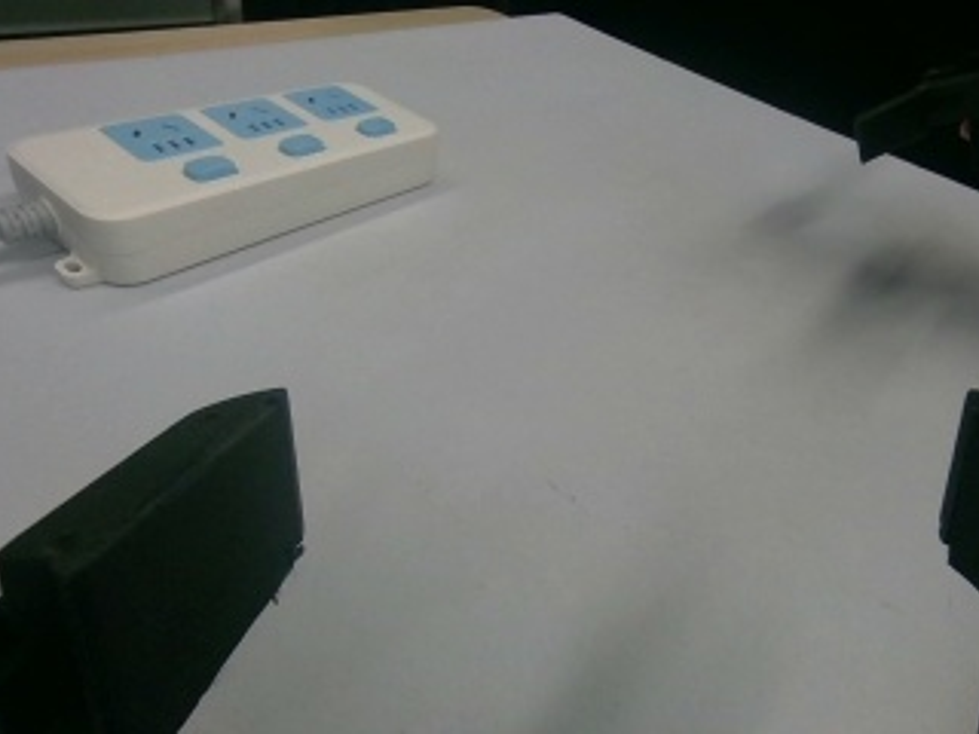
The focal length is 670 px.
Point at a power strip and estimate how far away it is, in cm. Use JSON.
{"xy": [175, 188], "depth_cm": 24.4}
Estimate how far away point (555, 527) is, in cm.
20.6
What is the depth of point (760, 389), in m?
0.279
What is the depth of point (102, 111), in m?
0.332
